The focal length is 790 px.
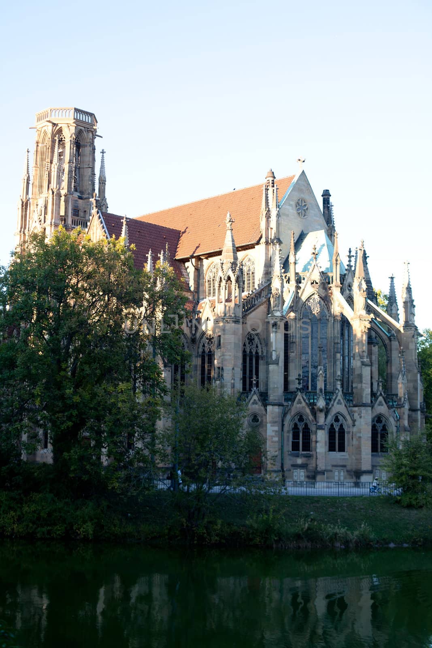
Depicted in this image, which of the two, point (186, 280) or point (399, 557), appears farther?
point (186, 280)

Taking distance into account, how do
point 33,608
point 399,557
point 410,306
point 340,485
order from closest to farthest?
point 33,608
point 399,557
point 340,485
point 410,306

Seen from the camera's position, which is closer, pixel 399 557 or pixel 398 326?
pixel 399 557

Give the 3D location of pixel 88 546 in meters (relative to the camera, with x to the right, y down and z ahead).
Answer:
(-6.10, 10.62, 37.66)

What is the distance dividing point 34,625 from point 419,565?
19.4 m

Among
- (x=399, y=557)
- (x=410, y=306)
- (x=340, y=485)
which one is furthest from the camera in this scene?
(x=410, y=306)

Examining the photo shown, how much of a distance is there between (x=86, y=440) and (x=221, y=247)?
24.9m

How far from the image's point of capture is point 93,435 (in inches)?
1577

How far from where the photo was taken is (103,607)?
91.1 feet

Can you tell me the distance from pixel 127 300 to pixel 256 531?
13.7m

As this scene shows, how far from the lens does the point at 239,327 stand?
53219mm

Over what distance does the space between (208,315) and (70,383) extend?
1896 cm

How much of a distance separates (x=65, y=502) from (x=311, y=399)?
1910 cm

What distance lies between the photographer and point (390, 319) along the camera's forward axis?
2282 inches

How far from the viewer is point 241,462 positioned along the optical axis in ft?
133

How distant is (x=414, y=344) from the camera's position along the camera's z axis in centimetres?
5750

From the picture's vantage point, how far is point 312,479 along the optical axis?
50.4 metres

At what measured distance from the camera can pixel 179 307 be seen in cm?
4453

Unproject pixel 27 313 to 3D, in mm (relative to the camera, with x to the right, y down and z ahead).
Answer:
(-9913, -544, 41469)

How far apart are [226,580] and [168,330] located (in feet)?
55.4

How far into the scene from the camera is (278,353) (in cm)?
5209

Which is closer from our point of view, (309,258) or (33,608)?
(33,608)

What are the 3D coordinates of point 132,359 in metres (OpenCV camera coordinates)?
(-4.49, 1.88, 42.19)
